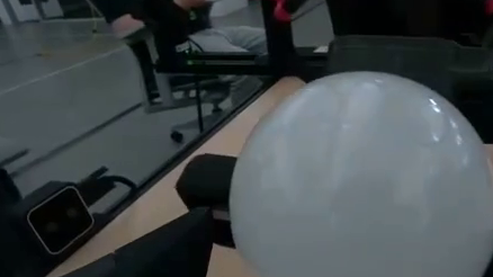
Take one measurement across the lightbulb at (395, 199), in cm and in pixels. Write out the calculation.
True size ≈ 5.3 cm
Edge pixels: (257, 276), (485, 150)
Apparent size = sqrt((485 - 257)^2 + (276 - 150)^2) = 260 px
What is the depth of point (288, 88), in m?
0.577
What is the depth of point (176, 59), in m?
0.708
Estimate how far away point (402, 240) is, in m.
0.066
